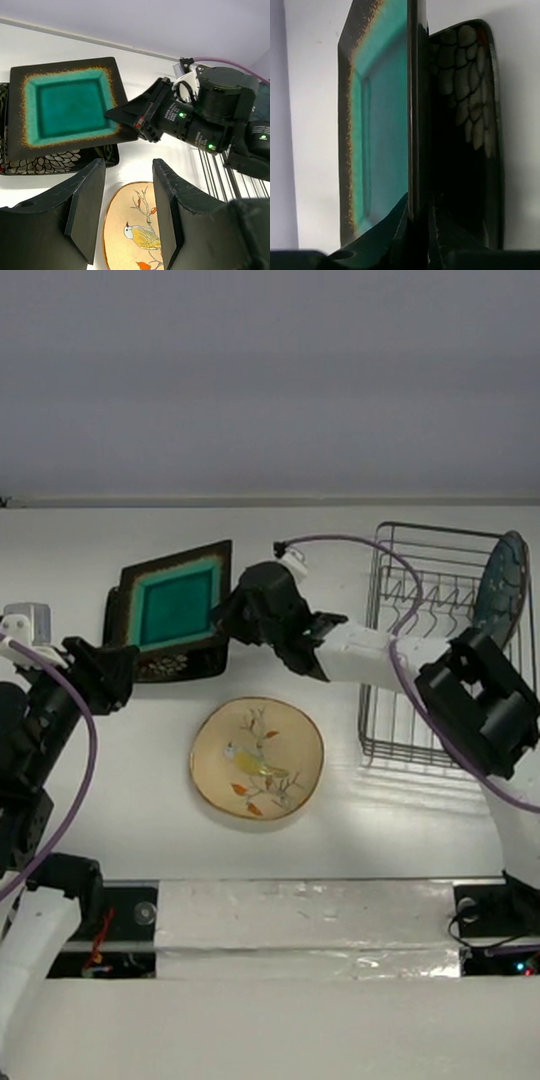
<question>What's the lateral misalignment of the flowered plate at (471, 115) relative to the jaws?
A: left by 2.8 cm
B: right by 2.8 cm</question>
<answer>B: right by 2.8 cm</answer>
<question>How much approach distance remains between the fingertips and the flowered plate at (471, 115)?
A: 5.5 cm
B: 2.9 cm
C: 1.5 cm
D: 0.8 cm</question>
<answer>A: 5.5 cm</answer>
